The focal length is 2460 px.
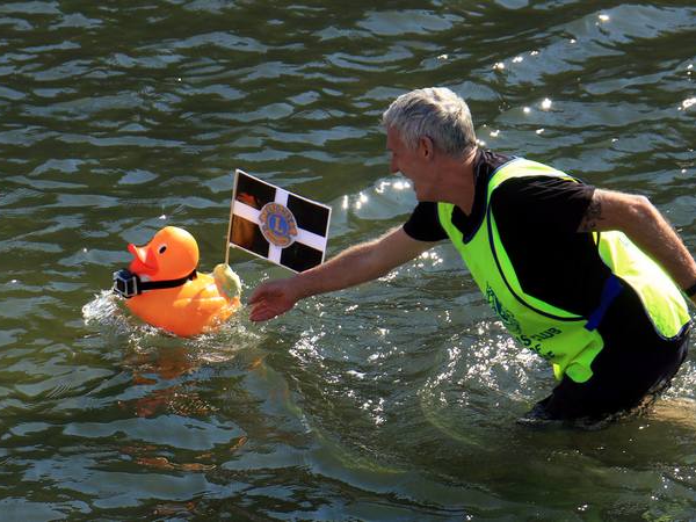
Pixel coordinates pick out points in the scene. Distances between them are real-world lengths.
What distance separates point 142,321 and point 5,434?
184 centimetres

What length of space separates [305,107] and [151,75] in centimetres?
163

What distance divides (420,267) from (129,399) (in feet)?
10.5

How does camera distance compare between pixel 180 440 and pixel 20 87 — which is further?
pixel 20 87

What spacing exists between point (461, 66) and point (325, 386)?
7392mm

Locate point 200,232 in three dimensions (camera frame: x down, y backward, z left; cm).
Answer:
(-19, -1612, 97)

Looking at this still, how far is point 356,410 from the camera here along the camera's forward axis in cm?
1263

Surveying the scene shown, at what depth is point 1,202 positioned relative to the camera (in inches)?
656

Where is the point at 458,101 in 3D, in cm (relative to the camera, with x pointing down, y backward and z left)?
(-66, -1019, -46)

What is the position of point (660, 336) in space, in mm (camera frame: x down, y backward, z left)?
(329, -10613, -1352)

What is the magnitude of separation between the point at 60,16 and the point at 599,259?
12584 mm

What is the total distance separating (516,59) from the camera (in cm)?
2016

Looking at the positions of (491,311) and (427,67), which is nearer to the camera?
(491,311)

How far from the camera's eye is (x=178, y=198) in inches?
664

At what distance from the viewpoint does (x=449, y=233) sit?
1115 cm

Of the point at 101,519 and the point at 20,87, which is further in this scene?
the point at 20,87

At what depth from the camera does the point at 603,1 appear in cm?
2193

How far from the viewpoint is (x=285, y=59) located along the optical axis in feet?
67.7

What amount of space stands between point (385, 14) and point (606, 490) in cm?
1156

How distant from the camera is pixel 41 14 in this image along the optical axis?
22.2 meters

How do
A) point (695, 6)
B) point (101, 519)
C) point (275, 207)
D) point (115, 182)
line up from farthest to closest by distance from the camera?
point (695, 6) → point (115, 182) → point (275, 207) → point (101, 519)

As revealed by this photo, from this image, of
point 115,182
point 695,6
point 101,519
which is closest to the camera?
point 101,519

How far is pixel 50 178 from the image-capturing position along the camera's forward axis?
1733cm
